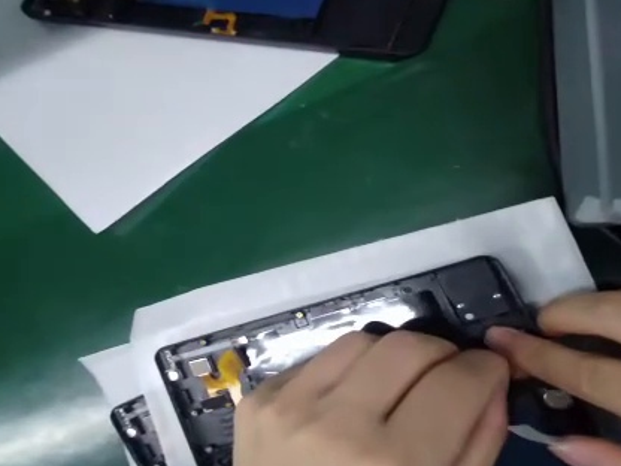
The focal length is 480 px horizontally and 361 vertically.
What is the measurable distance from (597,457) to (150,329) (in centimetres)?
18.7

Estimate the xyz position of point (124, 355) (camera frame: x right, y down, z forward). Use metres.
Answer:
(-0.088, 0.078, 0.230)

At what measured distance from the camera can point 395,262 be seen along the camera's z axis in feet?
0.648

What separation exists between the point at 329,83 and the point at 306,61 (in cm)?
2.1

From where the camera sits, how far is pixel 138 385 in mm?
224

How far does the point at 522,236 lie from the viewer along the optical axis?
0.187 metres

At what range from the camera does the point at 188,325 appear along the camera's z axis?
0.716 feet

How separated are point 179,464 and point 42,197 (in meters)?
0.196

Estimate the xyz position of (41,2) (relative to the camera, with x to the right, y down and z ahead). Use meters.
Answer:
(-0.154, -0.174, 0.295)

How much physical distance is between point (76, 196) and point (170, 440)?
0.165m

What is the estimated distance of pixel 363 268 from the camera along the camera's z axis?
0.200 meters

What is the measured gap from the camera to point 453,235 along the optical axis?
0.193 metres

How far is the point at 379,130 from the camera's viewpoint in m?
0.221

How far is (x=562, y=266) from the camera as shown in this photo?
0.183 metres

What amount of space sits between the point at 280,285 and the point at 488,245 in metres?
0.089

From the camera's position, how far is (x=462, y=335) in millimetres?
183

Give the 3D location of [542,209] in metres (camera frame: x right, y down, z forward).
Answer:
(0.091, -0.011, 0.184)
